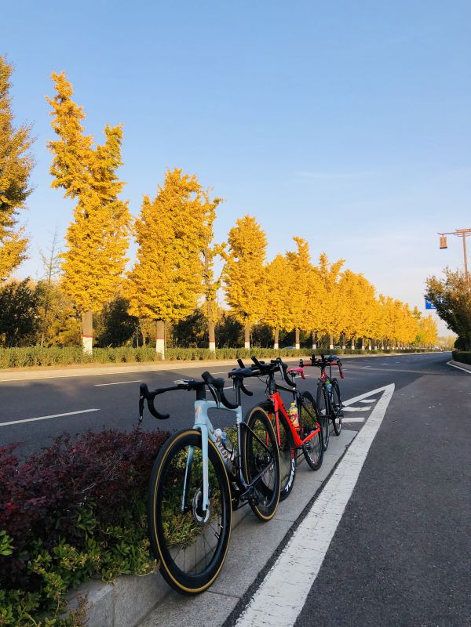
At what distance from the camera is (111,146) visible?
26.4m

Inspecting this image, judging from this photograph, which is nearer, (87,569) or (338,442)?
(87,569)

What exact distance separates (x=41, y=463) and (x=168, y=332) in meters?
51.5

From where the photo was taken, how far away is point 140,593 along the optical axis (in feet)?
7.70

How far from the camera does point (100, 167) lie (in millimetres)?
26078

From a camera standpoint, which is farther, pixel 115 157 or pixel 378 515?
pixel 115 157

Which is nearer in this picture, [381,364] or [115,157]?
[115,157]

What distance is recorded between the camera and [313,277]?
5719 cm

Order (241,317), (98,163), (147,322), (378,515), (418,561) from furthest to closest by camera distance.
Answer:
1. (147,322)
2. (241,317)
3. (98,163)
4. (378,515)
5. (418,561)

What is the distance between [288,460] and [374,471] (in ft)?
3.87

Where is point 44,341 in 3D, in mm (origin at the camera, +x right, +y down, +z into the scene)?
(-16111, 2349, 37969)

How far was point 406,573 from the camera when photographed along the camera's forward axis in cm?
286

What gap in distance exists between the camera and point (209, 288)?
3881 cm

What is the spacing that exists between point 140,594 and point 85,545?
1.41 feet

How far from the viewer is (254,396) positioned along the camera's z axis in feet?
37.3

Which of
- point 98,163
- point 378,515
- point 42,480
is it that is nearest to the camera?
point 42,480

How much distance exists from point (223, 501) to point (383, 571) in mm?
1117

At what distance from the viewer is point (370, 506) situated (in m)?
4.06

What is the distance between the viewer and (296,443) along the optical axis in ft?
14.7

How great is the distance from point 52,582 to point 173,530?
0.84 meters

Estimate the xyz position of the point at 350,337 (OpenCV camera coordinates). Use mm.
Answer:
(19929, 4149, 78062)

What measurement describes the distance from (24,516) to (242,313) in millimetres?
41424

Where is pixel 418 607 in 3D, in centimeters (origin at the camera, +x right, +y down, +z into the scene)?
(101, 162, 247)
